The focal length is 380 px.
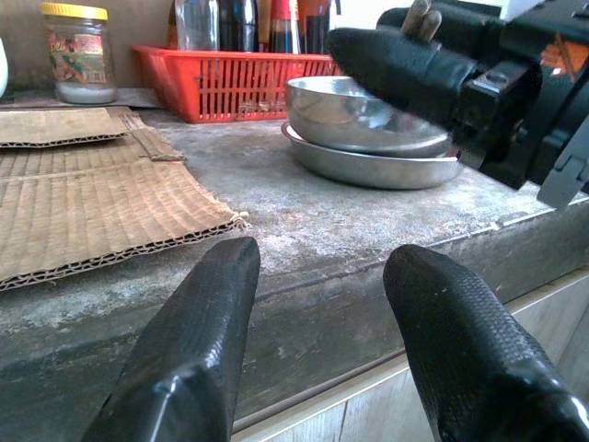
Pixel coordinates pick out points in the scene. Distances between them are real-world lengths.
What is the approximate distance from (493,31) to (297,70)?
1.214 ft

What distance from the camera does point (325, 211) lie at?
23.6 centimetres

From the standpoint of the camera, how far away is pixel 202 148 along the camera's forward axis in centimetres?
35.8

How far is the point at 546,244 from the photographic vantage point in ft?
0.915

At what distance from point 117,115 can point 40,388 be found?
0.385 metres

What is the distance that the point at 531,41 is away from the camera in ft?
0.400

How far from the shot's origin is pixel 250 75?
1.484 ft

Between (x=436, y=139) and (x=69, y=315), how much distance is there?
0.235m

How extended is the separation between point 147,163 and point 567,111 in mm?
254

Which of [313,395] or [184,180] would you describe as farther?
[184,180]

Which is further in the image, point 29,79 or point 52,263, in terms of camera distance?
point 29,79

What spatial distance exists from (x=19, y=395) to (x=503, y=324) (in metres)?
0.147

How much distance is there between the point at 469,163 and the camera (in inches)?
5.99

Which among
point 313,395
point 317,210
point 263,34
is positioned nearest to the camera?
point 313,395

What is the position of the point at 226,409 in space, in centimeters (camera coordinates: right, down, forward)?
(-1.2, 3.3, 6.5)

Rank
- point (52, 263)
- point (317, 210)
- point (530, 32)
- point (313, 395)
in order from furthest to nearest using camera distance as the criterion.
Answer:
1. point (317, 210)
2. point (313, 395)
3. point (52, 263)
4. point (530, 32)

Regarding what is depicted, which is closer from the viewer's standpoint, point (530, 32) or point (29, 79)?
point (530, 32)

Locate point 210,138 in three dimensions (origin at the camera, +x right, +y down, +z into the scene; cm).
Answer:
(-9.2, -8.7, 39.3)

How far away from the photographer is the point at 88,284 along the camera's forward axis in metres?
0.150

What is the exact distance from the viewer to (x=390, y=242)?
202mm

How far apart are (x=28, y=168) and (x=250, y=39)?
0.324m

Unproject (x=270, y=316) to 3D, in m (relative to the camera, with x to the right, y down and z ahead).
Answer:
(-0.012, 0.042, 0.165)

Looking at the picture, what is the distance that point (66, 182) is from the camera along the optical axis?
241 mm
